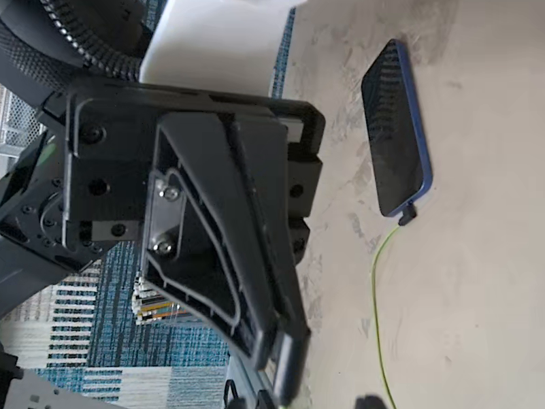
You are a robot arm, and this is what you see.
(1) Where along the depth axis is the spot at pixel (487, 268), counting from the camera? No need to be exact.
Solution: That's 0.30 m.
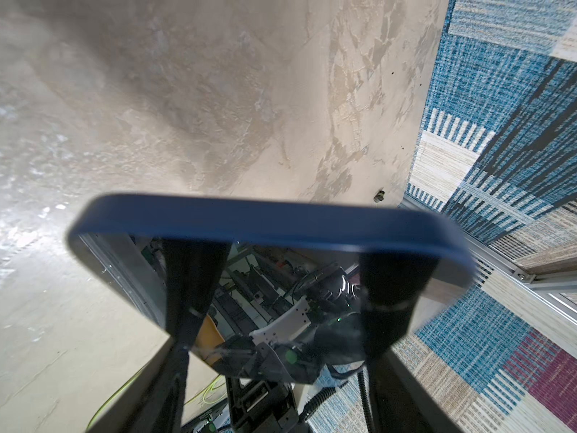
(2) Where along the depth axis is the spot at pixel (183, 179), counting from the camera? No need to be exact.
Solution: That's 0.15 m.
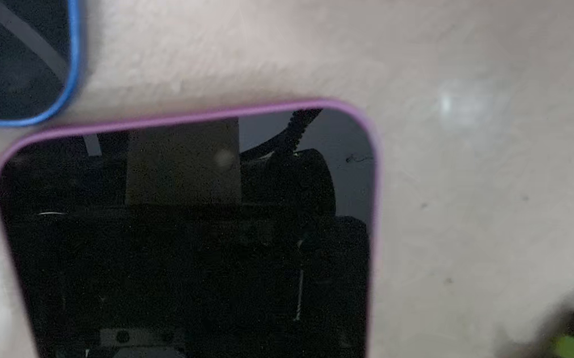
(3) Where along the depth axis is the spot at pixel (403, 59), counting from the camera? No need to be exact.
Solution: That's 0.08 m.
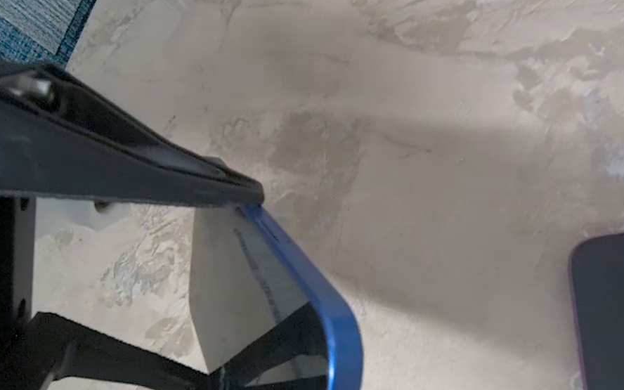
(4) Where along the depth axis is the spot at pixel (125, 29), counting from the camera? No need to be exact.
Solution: That's 0.54 m.
